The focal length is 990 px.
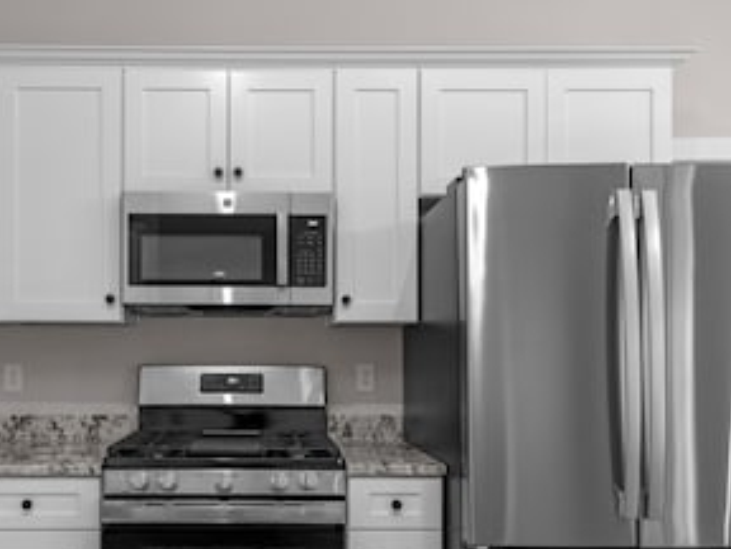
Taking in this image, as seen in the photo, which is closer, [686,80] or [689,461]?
[689,461]

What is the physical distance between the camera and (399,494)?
122 inches

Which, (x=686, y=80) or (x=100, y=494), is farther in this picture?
(x=686, y=80)

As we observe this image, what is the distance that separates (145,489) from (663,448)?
1495mm

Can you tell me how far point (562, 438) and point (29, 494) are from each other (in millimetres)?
1628

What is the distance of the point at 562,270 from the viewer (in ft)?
9.28

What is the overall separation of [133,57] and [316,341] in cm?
126

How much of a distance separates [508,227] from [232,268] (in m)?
1.03

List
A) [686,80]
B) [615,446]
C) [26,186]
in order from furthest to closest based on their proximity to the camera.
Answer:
[686,80], [26,186], [615,446]

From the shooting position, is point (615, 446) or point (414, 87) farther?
point (414, 87)

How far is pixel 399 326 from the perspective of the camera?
388 centimetres

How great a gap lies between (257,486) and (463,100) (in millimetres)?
1556

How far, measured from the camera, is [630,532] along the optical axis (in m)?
2.76

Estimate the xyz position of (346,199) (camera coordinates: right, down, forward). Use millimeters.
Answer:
(-73, -260, 3544)

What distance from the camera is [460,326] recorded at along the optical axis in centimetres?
289

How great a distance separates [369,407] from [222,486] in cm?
102

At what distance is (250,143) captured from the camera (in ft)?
11.6

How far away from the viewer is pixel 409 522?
309 centimetres

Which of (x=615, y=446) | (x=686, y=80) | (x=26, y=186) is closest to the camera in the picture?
(x=615, y=446)

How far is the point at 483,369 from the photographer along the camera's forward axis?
2825 mm

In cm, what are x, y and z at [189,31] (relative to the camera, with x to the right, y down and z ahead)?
(-70, -95, 396)

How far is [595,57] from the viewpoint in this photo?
3.63 m

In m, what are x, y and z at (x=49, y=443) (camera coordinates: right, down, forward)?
(-1.22, 0.65, 3.69)
